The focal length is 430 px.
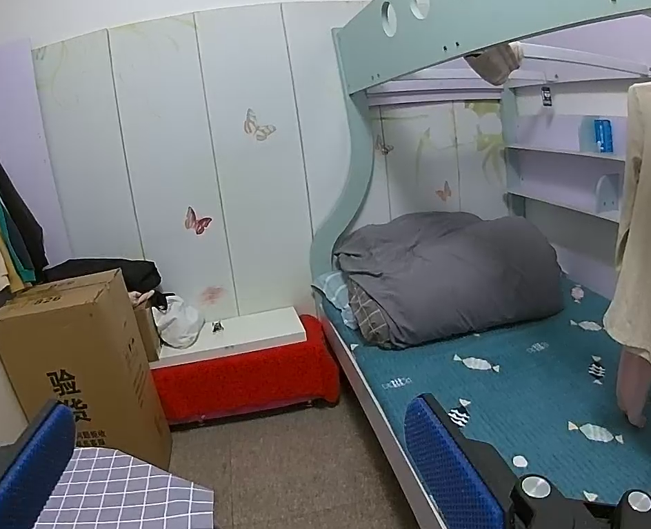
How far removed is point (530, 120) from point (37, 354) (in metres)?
2.384

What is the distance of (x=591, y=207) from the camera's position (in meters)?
1.565

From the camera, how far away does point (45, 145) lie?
5.094 ft

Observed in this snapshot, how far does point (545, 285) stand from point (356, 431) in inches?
38.32

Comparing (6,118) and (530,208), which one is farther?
(530,208)

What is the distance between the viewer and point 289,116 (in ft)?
6.055

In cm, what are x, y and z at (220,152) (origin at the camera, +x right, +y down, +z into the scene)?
(-45.6, -50.3, 181.4)

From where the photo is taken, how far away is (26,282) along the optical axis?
1.326m

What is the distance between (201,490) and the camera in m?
0.587

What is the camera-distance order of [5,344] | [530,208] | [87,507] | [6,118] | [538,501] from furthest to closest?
[530,208]
[6,118]
[5,344]
[87,507]
[538,501]

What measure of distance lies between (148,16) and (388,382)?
1813 mm

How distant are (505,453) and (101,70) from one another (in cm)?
207.4

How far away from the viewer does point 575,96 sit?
5.142 feet

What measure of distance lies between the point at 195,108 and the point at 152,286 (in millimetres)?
816

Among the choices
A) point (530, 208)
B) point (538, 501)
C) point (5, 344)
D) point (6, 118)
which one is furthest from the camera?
point (530, 208)

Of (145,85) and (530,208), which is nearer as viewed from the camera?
(145,85)

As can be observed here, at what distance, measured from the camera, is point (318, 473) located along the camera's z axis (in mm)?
1482

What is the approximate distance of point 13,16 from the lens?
4.522ft

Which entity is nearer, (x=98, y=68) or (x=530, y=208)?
(x=98, y=68)

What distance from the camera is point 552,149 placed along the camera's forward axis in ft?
5.580

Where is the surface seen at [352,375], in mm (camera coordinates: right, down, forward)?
(107, 408, 1549)

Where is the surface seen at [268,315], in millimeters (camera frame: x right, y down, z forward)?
(-269, 242, 2007)

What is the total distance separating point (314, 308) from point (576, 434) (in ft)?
4.660
